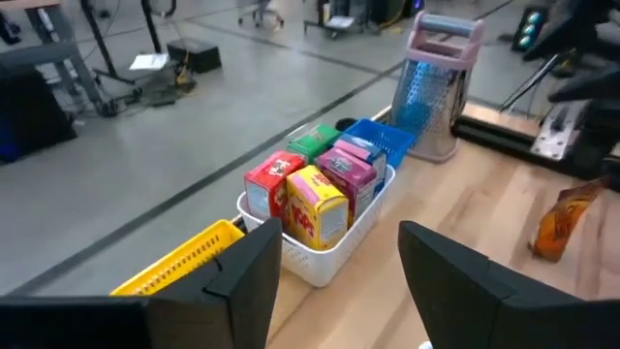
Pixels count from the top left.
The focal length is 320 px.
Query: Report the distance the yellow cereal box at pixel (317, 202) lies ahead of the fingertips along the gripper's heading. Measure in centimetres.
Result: About 20.2cm.
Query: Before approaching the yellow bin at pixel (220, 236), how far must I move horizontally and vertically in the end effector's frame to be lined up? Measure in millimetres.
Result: Left 134mm, down 161mm.
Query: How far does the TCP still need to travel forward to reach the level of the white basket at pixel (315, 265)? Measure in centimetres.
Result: About 20.5cm.
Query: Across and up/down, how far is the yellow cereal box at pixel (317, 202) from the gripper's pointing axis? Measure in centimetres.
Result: Left 0.6cm, down 8.0cm.
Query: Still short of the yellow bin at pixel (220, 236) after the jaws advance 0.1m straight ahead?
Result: Yes.
